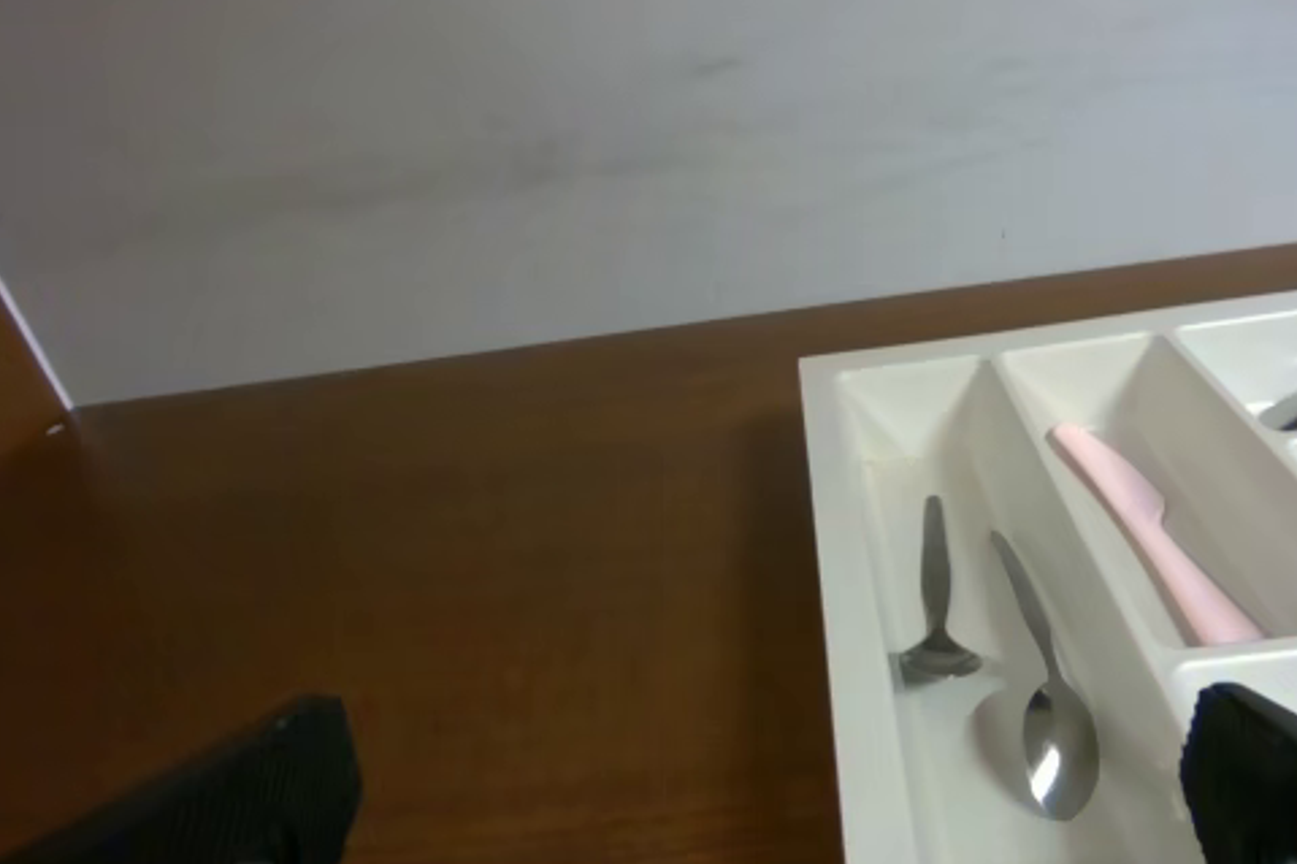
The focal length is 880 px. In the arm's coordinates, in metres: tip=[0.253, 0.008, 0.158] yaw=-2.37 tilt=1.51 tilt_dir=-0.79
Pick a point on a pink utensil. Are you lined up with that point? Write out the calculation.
Pink utensil: pixel (1217, 621)
Where the gripper would land if lowered straight down: below the picture
Error right in the picture ≈ 0.135 m
Error up in the picture ≈ 0.165 m
Picture right, in the arm's axes = (cos(yaw), sin(yaw)) = (cos(-2.37), sin(-2.37)) = (-0.717, -0.697)
Picture up, in the arm's axes = (-sin(yaw), cos(yaw)) = (0.697, -0.717)
Move = error right · picture right + error up · picture up = 0.135 · (-0.717, -0.697) + 0.165 · (0.697, -0.717) = (0.018, -0.212) m
Goal = tip + move = (0.253, 0.008) + (0.018, -0.212) = (0.271, -0.204) m
Length of the move = √(0.018² + (-0.212)²) = 0.213 m
Lined up (within 0.02 m)? 0.213 ≥ 0.02, so no
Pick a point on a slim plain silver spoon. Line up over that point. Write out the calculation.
Slim plain silver spoon: pixel (1060, 735)
Where the gripper would land if lowered straight down: below the picture
Error right in the picture ≈ 0.068 m
Error up in the picture ≈ 0.120 m
Picture right, in the arm's axes = (cos(yaw), sin(yaw)) = (cos(-2.37), sin(-2.37)) = (-0.717, -0.697)
Picture up, in the arm's axes = (-sin(yaw), cos(yaw)) = (0.697, -0.717)
Move = error right · picture right + error up · picture up = 0.068 · (-0.717, -0.697) + 0.120 · (0.697, -0.717) = (0.035, -0.133) m
Goal = tip + move = (0.253, 0.008) + (0.035, -0.133) = (0.288, -0.125) m
Length of the move = √(0.035² + (-0.133)²) = 0.138 m
Lined up before the move (within 0.02 m)? 0.138 ≥ 0.02, so no
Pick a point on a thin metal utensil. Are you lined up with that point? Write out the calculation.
Thin metal utensil: pixel (940, 662)
Where the gripper would land if lowered straight down: below the picture
Error right in the picture ≈ 0.038 m
Error up in the picture ≈ 0.164 m
Picture right, in the arm's axes = (cos(yaw), sin(yaw)) = (cos(-2.37), sin(-2.37)) = (-0.717, -0.697)
Picture up, in the arm's axes = (-sin(yaw), cos(yaw)) = (0.697, -0.717)
Move = error right · picture right + error up · picture up = 0.038 · (-0.717, -0.697) + 0.164 · (0.697, -0.717) = (0.087, -0.144) m
Goal = tip + move = (0.253, 0.008) + (0.087, -0.144) = (0.340, -0.136) m
Length of the move = √(0.087² + (-0.144)²) = 0.168 m
Lined up (within 0.02 m)? 0.168 ≥ 0.02, so no
